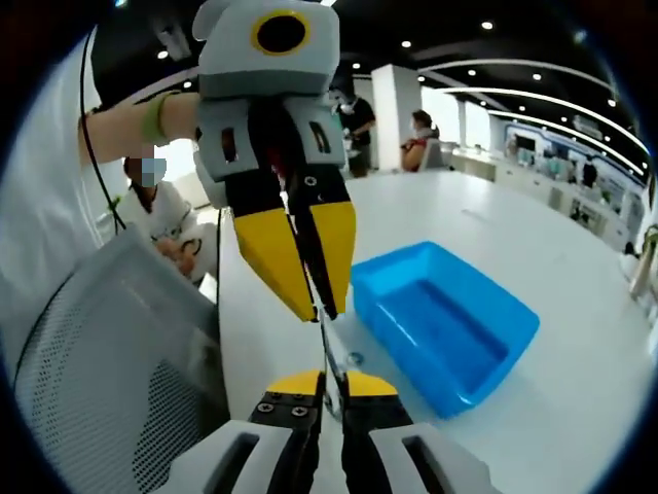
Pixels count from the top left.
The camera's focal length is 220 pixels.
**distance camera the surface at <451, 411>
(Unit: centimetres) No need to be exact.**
11 centimeters

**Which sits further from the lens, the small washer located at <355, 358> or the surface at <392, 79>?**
the surface at <392, 79>

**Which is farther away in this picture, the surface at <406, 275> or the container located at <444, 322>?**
the surface at <406, 275>

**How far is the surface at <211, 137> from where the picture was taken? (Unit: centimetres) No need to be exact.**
9 centimeters

